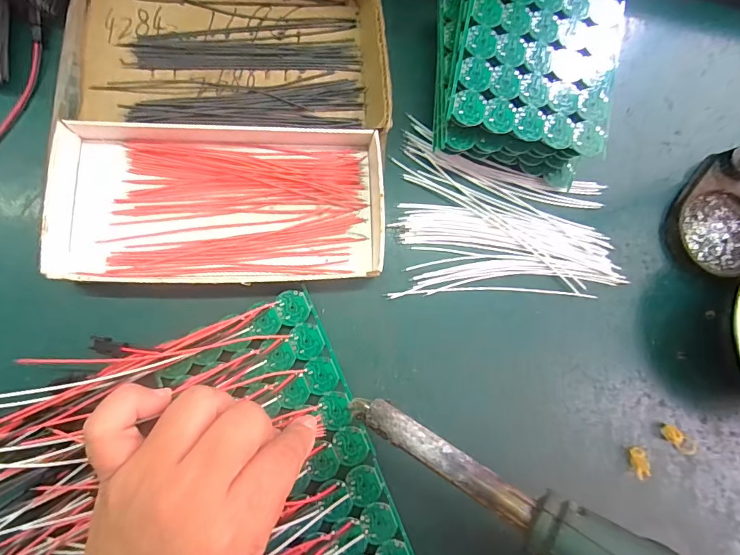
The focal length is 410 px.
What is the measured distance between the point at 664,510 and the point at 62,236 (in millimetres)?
402

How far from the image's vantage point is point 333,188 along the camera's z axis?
26.2 centimetres

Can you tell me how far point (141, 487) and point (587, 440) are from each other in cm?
25.5

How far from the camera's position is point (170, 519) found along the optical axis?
0.158m

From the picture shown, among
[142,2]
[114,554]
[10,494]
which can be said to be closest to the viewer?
[114,554]

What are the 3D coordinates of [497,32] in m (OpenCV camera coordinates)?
(0.077, -0.149, 0.243)

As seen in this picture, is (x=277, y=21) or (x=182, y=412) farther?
(x=277, y=21)

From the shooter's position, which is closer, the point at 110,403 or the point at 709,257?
the point at 110,403

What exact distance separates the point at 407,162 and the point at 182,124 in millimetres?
146

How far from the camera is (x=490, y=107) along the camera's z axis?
0.238 metres

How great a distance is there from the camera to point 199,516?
0.159 m

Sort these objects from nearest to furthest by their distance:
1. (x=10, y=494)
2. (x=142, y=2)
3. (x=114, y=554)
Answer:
(x=114, y=554) < (x=10, y=494) < (x=142, y=2)

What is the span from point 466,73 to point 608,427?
0.793ft

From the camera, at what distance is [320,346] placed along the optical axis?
0.813 feet

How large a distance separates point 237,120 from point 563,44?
0.208 metres

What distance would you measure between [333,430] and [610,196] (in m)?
0.259

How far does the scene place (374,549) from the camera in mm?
238

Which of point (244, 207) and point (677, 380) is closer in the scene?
point (244, 207)

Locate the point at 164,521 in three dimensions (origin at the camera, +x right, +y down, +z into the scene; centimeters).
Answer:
(-7.9, 9.3, 15.8)

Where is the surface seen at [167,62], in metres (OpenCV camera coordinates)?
(-0.130, -0.138, 0.254)

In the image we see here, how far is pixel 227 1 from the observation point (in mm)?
265

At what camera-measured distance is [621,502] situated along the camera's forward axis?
0.864 feet

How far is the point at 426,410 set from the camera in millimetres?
258
